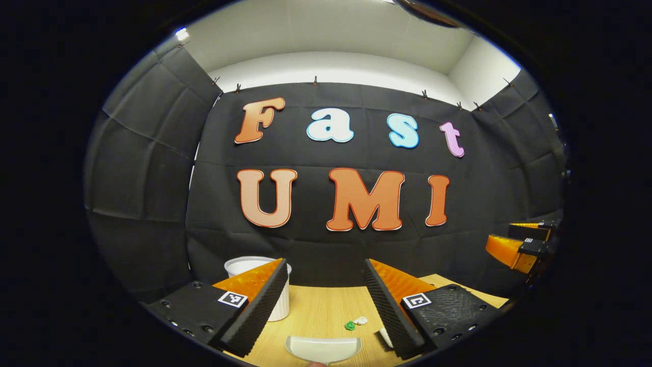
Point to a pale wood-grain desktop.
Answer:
[316,311]

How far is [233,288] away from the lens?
0.215 feet

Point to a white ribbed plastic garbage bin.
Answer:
(244,266)

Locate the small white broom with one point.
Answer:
[384, 337]

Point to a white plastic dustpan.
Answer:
[323,348]

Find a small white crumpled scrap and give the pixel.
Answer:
(361, 321)
